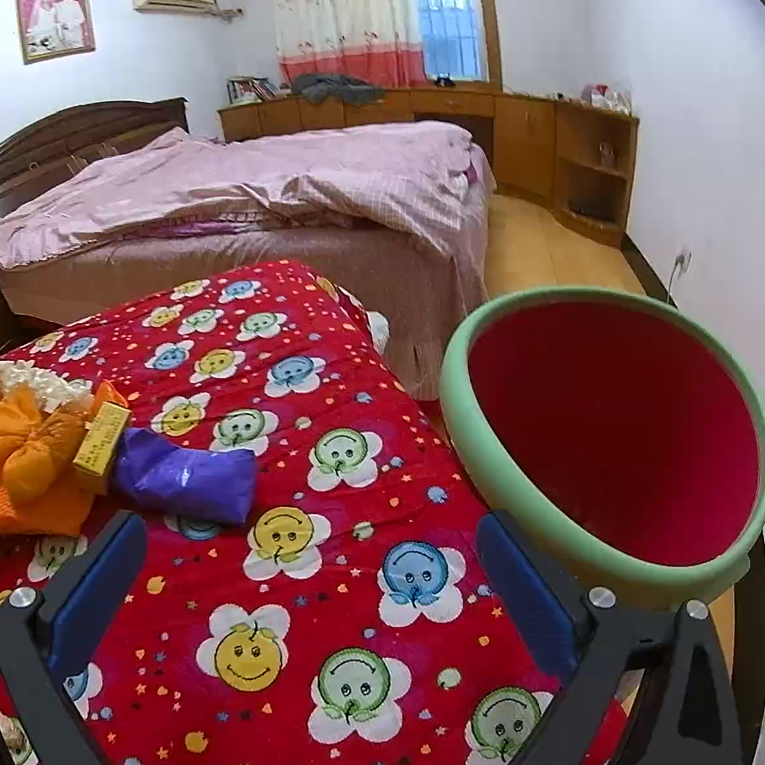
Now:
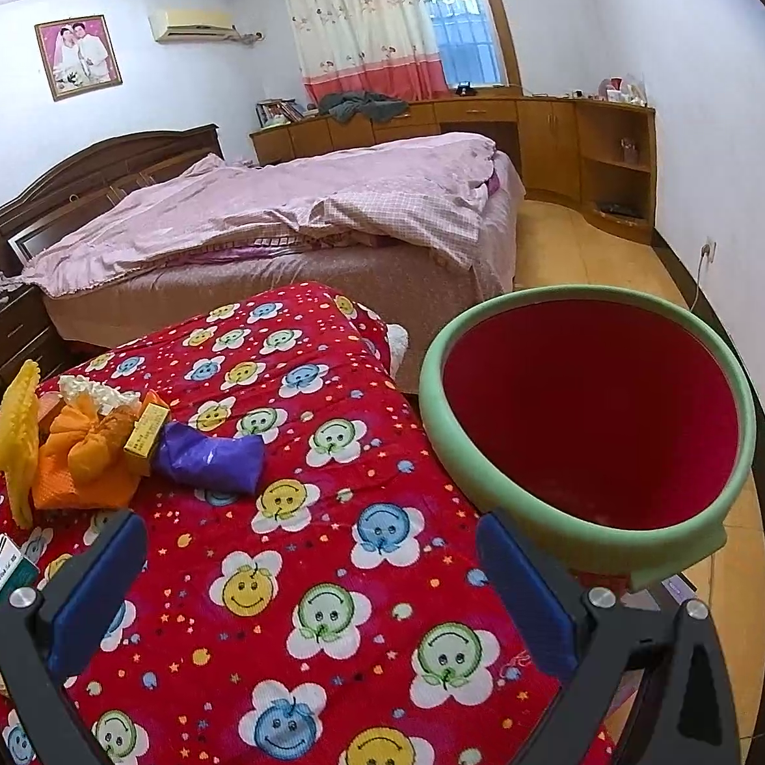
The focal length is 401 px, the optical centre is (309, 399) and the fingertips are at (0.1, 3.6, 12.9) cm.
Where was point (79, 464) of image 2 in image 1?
[16, 480]
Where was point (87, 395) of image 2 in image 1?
[27, 387]
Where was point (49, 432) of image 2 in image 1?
out of view
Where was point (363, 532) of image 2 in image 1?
[392, 579]
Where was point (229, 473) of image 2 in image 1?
[211, 498]
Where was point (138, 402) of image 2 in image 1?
[89, 396]
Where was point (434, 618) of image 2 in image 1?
[487, 683]
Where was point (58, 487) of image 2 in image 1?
out of view
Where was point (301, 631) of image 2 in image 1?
[325, 710]
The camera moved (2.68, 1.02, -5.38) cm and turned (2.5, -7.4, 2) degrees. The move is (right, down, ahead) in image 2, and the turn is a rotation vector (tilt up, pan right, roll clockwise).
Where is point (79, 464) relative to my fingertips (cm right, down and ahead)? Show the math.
Same point in image 1: (16, 480)
Lens distortion: too large to triangulate
Depth ≈ 22.4 cm
Right of the camera ≈ -14.8 cm
Down from the camera ≈ 4.2 cm
Offset = (right, down, depth) - fingertips = (-14.8, 4.2, 22.4) - (0.1, 3.6, 12.9) = (-14.9, 0.6, 9.5) cm
Between the fingers? no
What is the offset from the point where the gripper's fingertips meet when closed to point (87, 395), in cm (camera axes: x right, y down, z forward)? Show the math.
Same point in image 1: (27, 387)
Lens distortion: noticeable, but triangulation still works here
With the camera's turn undone = (27, 387) rotated by (-2.5, 7.4, -2) degrees = (98, 413)
Disparity in y = 413 - 395 = 18 px
Pixels from centre = 413 - 399 = 14 px
Depth = (focal length · move down - pixels from centre · move ahead) / disparity = (401 · 1.02 - 14 · (-5.38)) / 18 = (409.02 - (-75.32)) / 18 = 484.34 / 18 = 26.9 cm
Right of the camera ≈ -16.8 cm
Down from the camera ≈ -0.3 cm
Offset = (right, down, depth) - fingertips = (-16.8, -0.3, 26.9) - (0.1, 3.6, 12.9) = (-16.9, -3.9, 14.0) cm
Between the fingers? no
